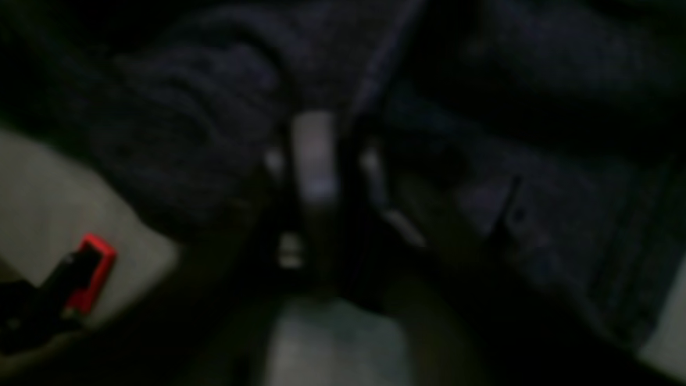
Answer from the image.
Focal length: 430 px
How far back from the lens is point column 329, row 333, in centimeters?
The depth is 16 centimeters.

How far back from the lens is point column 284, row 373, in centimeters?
The depth is 16 centimeters.

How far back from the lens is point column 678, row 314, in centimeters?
The depth is 12 centimeters.

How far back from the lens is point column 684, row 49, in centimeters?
The depth is 11 centimeters.

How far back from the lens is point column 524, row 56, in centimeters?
The depth is 11 centimeters.

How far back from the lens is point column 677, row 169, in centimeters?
The depth is 12 centimeters.

